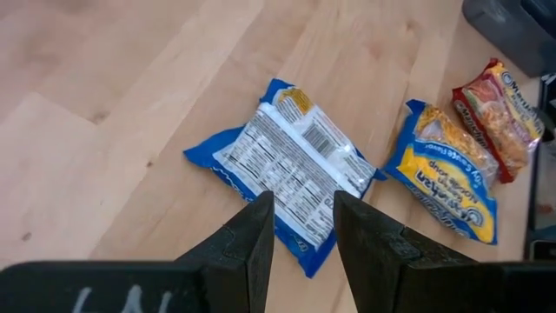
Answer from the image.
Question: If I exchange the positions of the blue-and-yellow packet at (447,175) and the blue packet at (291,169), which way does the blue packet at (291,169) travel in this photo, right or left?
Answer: right

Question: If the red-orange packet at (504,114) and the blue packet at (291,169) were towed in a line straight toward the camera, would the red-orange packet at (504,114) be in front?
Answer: no

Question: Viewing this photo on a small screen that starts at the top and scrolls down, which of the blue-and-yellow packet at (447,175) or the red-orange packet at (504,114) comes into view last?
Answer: the blue-and-yellow packet

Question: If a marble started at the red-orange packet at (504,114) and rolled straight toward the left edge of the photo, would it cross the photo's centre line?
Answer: yes

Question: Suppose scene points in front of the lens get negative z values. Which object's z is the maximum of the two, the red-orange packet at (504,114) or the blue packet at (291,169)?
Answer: the blue packet

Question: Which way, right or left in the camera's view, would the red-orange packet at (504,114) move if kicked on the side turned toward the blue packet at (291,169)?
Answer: right

